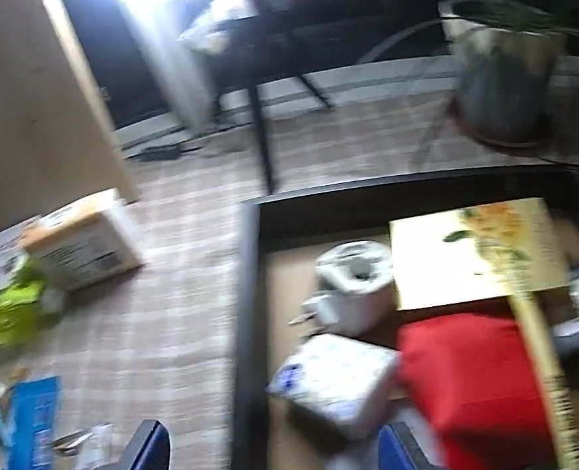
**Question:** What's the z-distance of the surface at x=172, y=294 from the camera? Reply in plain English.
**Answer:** Close to 36.4 cm.

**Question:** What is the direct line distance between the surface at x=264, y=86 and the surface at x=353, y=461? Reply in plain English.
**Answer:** They're about 48.5 cm apart.

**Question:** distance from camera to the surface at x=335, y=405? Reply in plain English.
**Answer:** The surface at x=335, y=405 sits about 21.7 cm away.

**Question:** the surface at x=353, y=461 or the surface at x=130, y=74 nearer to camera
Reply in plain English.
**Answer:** The surface at x=353, y=461, I think.

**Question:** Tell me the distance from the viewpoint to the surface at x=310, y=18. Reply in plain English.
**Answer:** Approximately 48.6 cm.

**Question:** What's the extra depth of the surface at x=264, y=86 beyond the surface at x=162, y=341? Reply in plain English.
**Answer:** That's about 21.8 cm.

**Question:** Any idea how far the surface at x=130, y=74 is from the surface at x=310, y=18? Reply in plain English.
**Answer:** They're about 25.0 cm apart.

